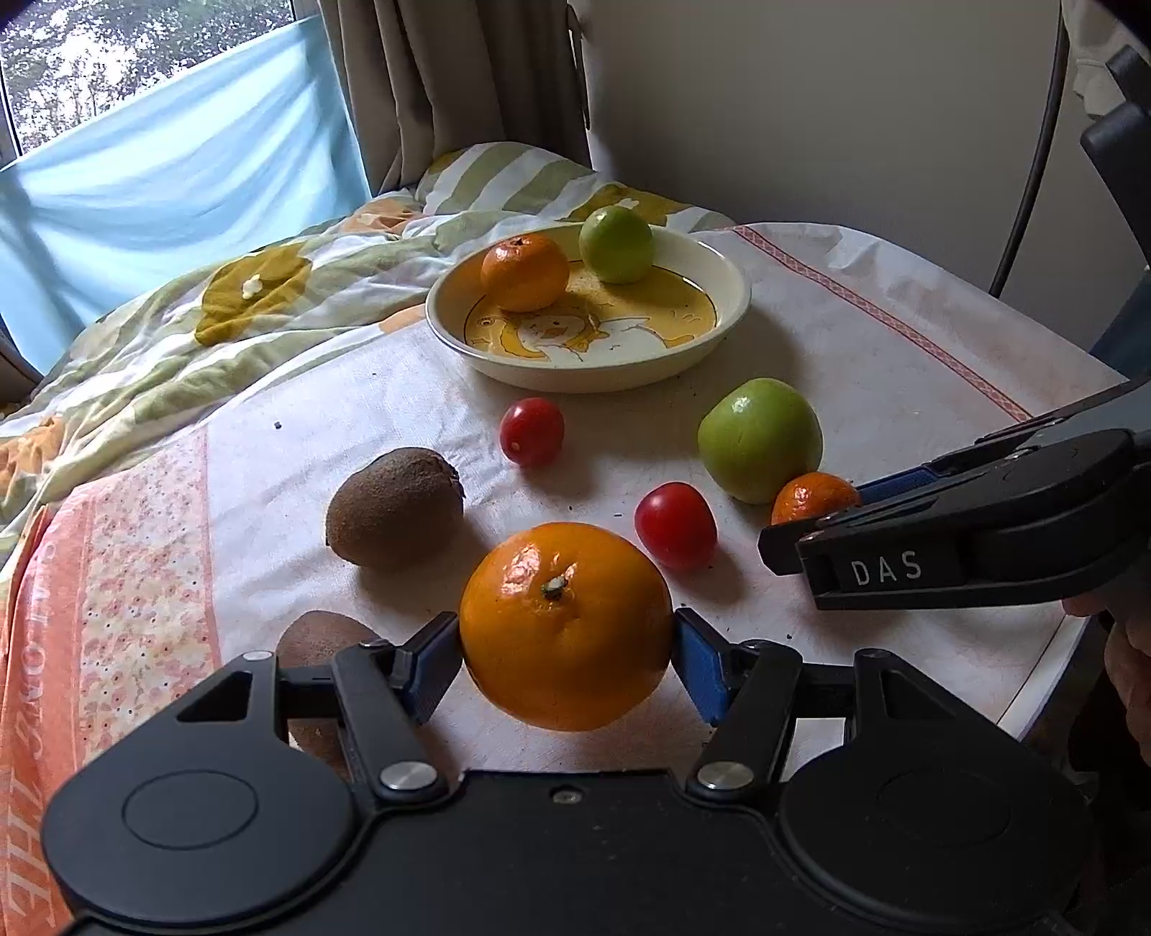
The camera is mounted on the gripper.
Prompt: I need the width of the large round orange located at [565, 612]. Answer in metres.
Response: 0.055

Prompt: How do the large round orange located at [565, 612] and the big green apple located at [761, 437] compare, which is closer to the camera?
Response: large round orange

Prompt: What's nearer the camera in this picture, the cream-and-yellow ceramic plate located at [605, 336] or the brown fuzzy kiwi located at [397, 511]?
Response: brown fuzzy kiwi

